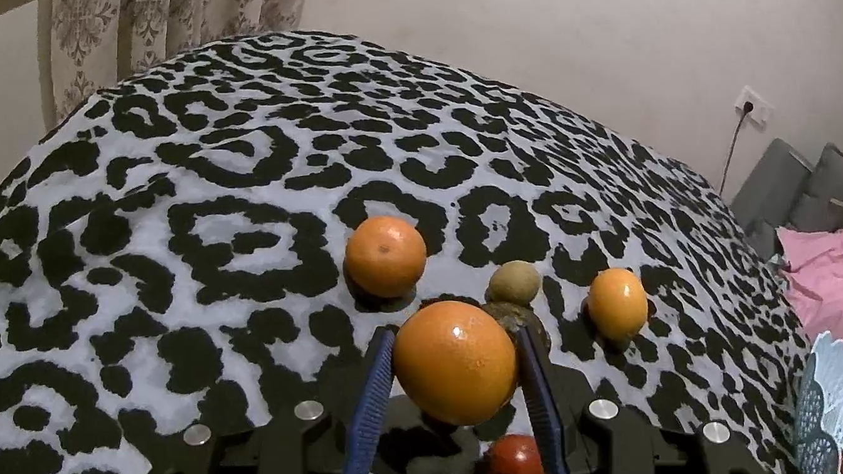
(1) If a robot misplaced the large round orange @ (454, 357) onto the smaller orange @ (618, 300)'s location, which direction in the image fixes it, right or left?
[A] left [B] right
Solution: A
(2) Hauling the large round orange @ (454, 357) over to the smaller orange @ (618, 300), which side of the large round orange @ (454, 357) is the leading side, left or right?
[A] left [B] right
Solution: B
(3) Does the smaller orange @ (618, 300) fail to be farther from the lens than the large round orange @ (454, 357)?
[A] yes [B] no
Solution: B
